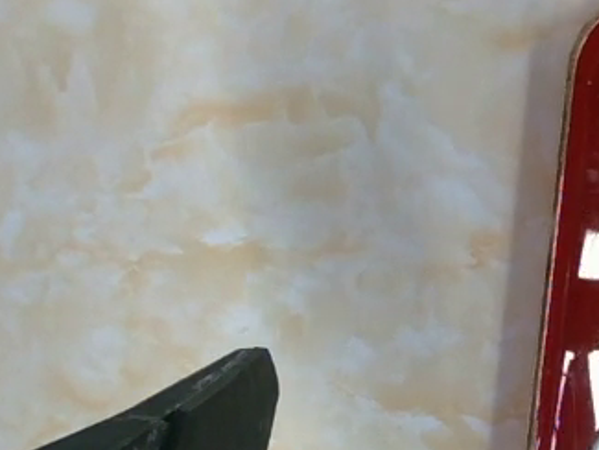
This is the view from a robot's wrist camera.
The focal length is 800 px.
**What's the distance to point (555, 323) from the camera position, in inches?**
10.3

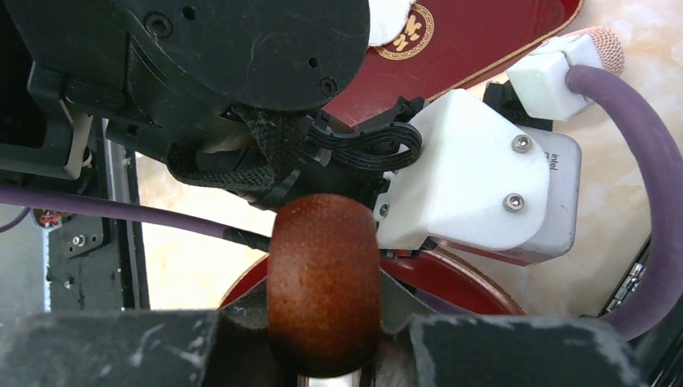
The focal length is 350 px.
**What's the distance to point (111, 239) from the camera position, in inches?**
16.0

